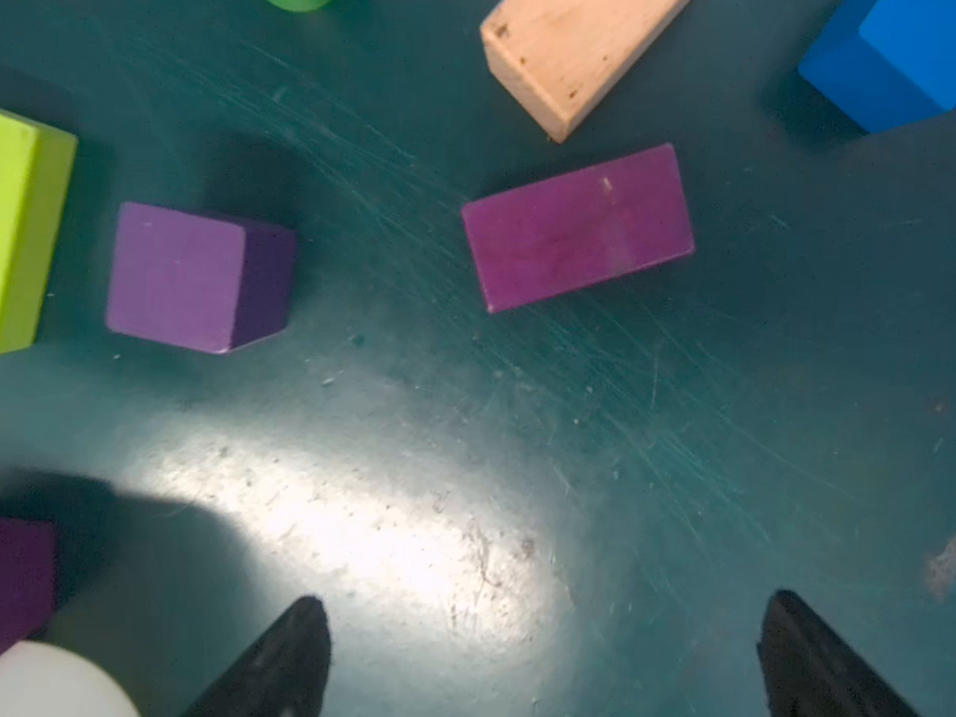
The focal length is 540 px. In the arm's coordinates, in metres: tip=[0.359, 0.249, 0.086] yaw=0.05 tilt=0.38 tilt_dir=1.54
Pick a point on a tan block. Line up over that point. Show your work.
Tan block: at (604, 2)
Spot straight below the gripper: (527, 487)
Error right in the picture: about 0.017 m
Error up in the picture: about 0.118 m
Picture right, in the arm's axes = (cos(yaw), sin(yaw)) = (cos(0.05), sin(0.05)) = (0.999, 0.050)
Picture up, in the arm's axes = (-sin(yaw), cos(yaw)) = (-0.050, 0.999)
Move = error right * picture right + error up * picture up = 0.017 * (0.999, 0.050) + 0.118 * (-0.050, 0.999) = (0.011, 0.119) m
New position = tip + move = (0.359, 0.249) + (0.011, 0.119) = (0.370, 0.368) m
Length of the move = sqrt(0.011^2 + 0.119^2) = 0.120 m
Lined up to begin with (within 0.02 m)? 0.120 >= 0.02, so no
